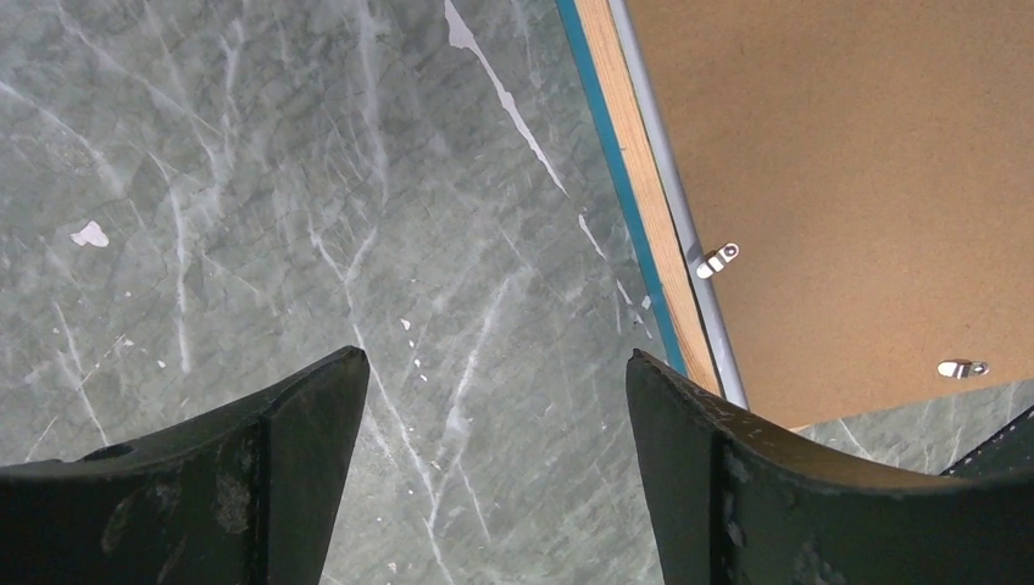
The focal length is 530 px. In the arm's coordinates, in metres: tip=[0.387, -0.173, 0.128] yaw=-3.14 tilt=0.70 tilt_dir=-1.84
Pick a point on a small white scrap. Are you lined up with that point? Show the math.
Small white scrap: pixel (92, 237)
Spot straight below the gripper: (451, 280)
Error right in the picture ≈ -0.151 m
Error up in the picture ≈ 0.023 m
Picture right, in the arm's axes = (cos(yaw), sin(yaw)) = (cos(-3.14), sin(-3.14)) = (-1.000, -0.002)
Picture up, in the arm's axes = (-sin(yaw), cos(yaw)) = (0.002, -1.000)
Move = error right * picture right + error up * picture up = -0.151 * (-1.000, -0.002) + 0.023 * (0.002, -1.000) = (0.151, -0.023) m
Goal = tip + move = (0.387, -0.173) + (0.151, -0.023) = (0.538, -0.196) m
Length of the move = sqrt(0.151^2 + (-0.023)^2) = 0.153 m
Lined up (within 0.02 m)? 0.153 >= 0.02, so no
